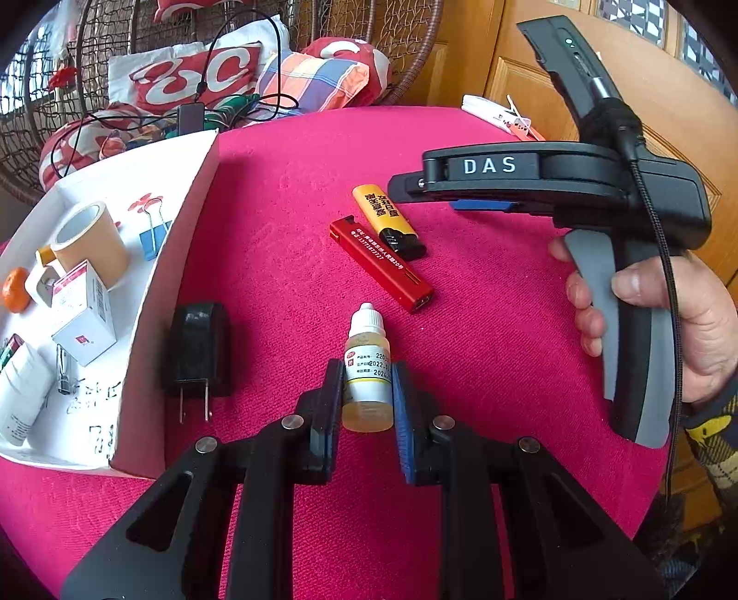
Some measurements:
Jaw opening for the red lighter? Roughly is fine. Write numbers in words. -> nineteen millimetres
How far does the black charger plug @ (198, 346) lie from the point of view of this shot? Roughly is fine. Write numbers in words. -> one hundred six millimetres
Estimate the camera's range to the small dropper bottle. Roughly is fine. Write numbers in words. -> ninety-eight millimetres
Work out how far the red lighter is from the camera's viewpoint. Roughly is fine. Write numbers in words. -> one hundred fifty-four millimetres
